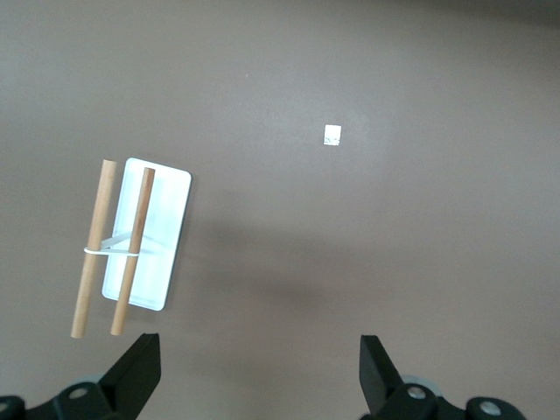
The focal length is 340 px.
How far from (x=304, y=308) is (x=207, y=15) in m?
0.486

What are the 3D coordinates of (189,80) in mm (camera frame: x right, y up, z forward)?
(-144, 207, 521)

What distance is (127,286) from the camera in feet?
1.501

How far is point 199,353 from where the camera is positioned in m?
0.578

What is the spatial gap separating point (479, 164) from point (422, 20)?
238 millimetres

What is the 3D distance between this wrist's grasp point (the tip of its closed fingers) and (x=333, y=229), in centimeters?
39.6

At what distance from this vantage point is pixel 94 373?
586mm

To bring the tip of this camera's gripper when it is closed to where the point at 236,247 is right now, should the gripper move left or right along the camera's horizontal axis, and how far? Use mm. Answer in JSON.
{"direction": "left", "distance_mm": 65}

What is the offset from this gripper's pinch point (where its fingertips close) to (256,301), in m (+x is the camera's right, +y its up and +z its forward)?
(-0.033, -0.084, 0.400)

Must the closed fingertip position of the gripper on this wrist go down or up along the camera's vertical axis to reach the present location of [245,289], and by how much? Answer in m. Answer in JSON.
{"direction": "down", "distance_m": 0.063}

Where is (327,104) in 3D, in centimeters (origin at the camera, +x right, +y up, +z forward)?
(6.9, 16.9, 52.3)

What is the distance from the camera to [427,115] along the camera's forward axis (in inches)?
20.61

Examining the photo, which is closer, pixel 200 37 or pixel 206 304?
pixel 200 37

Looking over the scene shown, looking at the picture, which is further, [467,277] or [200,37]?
[467,277]

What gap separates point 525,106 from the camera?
1.707 feet

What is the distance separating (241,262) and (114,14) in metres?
0.430

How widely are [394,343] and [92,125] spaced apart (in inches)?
23.94

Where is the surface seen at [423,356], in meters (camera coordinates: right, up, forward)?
(0.241, -0.243, 0.574)

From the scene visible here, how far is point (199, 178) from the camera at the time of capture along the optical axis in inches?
21.25

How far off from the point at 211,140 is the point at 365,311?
0.375 m

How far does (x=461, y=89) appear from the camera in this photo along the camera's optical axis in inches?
20.41

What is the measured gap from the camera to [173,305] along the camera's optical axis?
22.33 inches

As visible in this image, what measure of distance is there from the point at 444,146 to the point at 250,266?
0.363 metres

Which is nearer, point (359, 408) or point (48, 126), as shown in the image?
point (48, 126)

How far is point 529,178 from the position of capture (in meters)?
0.533
